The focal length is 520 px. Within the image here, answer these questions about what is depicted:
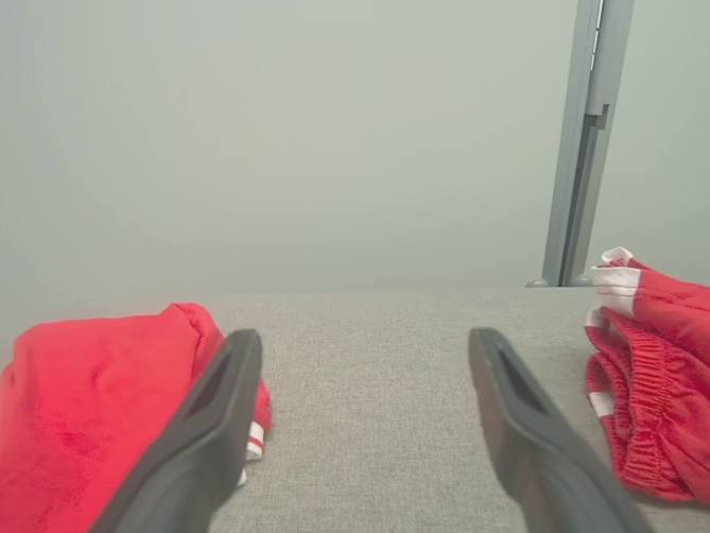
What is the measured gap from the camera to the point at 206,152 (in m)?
0.753

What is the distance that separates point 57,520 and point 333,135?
61.1 cm

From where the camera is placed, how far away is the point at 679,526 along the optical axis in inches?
9.23

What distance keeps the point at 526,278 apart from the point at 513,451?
79.2cm

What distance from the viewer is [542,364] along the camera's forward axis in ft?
1.166

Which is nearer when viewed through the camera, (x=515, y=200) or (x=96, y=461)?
(x=96, y=461)

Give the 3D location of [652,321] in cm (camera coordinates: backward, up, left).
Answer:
(-26.9, -2.9, -15.7)

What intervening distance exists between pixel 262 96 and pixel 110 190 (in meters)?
0.265

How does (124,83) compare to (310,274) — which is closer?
(124,83)

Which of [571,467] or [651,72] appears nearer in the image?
[571,467]

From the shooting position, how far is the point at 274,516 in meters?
0.253

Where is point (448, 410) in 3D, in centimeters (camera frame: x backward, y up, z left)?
(-31.6, -8.8, -5.7)

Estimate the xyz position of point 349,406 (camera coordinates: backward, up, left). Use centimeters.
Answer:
(-32.5, -8.7, 0.2)

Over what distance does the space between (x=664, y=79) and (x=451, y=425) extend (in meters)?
0.659

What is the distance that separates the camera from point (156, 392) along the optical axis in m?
0.265

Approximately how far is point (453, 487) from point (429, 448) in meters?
0.030

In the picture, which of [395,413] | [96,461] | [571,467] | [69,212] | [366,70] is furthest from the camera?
[69,212]

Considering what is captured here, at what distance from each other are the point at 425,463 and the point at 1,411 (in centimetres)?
20.6

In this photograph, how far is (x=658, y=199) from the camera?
78.2 cm

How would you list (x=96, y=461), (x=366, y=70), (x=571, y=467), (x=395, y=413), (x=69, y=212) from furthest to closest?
(x=69, y=212) > (x=366, y=70) > (x=395, y=413) > (x=96, y=461) > (x=571, y=467)

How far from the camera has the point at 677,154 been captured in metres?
0.754

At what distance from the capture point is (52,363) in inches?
10.64

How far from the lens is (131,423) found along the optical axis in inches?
9.90
